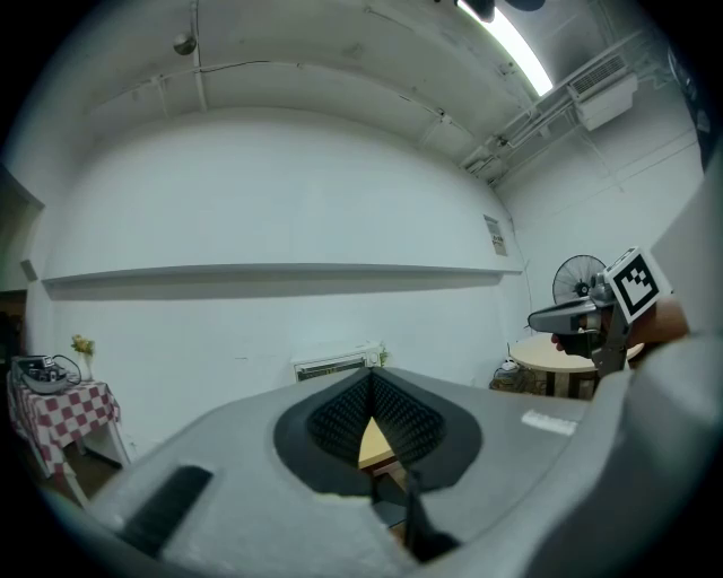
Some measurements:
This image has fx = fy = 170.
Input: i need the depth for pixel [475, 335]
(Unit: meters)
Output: 1.57 meters
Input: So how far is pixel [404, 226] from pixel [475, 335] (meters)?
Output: 1.33 meters
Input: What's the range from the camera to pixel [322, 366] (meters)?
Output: 0.73 meters
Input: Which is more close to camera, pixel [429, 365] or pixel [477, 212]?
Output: Pixel [429, 365]
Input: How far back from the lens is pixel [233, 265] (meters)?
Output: 0.79 meters
